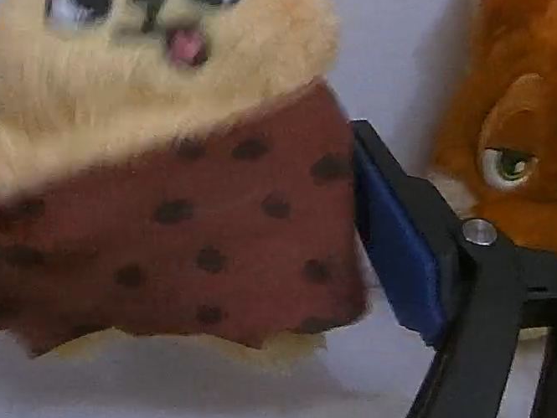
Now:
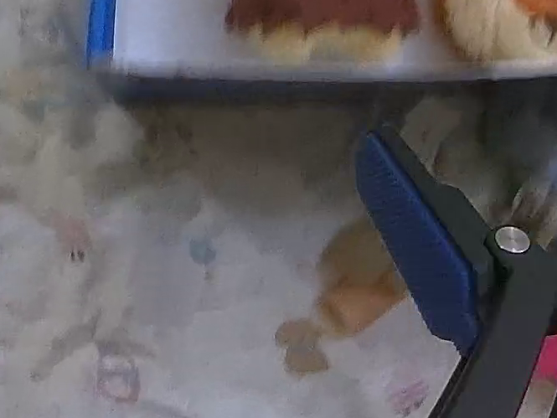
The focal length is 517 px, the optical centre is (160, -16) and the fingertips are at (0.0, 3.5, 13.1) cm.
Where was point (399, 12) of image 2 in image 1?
[297, 298]
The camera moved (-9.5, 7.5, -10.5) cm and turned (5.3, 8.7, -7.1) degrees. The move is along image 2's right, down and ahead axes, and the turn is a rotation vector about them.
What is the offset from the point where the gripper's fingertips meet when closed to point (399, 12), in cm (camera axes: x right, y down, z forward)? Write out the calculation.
Match in image 1: (297, 298)
Lens distortion: noticeable, but triangulation still works here
Corrected for the turn = (297, 298) rotated by (-5.3, -8.7, 7.1) degrees = (178, 370)
Shift in y = 370 - 12 = 358 px
Pixels from centre = 370 - (-16) = 386 px
Depth = (focal length × move down - pixels from centre × move ahead) / shift = (517 × 7.5 - 386 × (-10.5)) / 358 = (3877.5 - (-4053)) / 358 = 7930.5 / 358 = 22.2 cm
Right of the camera ≈ 11.1 cm
Down from the camera ≈ 1.3 cm
From the fingertips = (right, down, depth) - fingertips = (11.1, 1.3, 22.2) - (0.0, 3.5, 13.1) = (11.1, -2.2, 9.1) cm
Between the fingers? no
